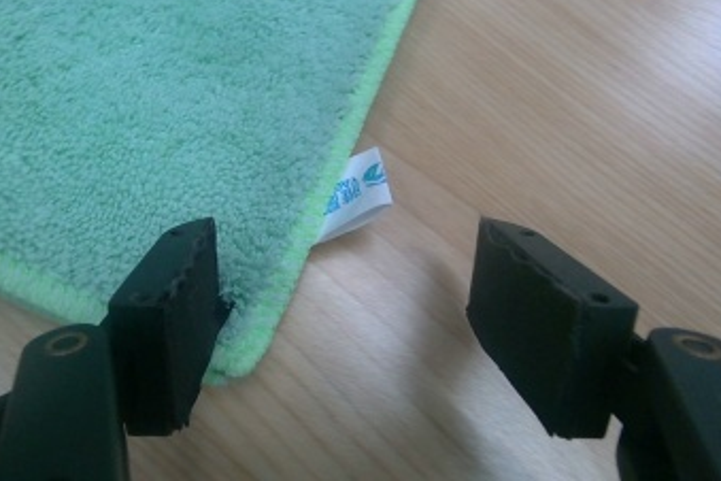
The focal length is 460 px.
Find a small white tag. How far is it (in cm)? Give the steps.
Location: (360, 198)
Edges: (340, 178), (361, 227)
Size in pixels = √((361 − 340)² + (227 − 178)²) = 53 px
True size ≈ 1.4 cm
Depth = focal length × true size ÷ size in pixels = 460 × 1.4 ÷ 53 = 12.2 cm
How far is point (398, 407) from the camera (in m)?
0.104
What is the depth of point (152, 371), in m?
0.065
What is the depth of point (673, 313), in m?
0.114
